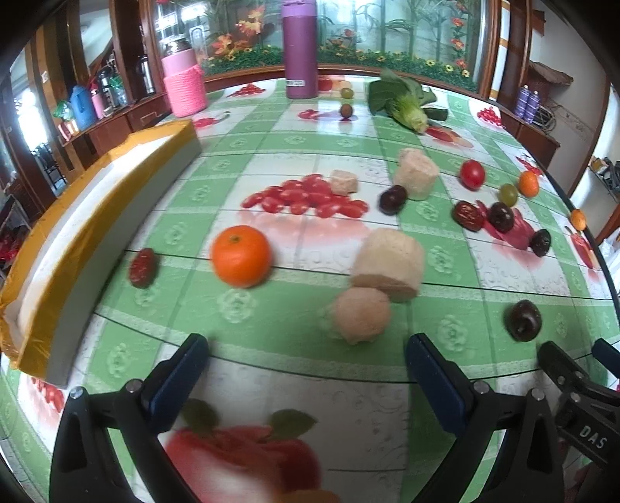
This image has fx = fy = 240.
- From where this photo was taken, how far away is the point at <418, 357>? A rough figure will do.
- 92 mm.
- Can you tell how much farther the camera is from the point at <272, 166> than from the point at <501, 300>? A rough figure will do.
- 88 mm.
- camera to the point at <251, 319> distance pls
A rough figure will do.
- 123 mm.
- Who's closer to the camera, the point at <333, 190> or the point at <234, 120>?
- The point at <333, 190>.
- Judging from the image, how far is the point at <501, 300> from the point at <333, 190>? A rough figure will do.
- 149 mm.
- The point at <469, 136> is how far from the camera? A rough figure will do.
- 290 mm.
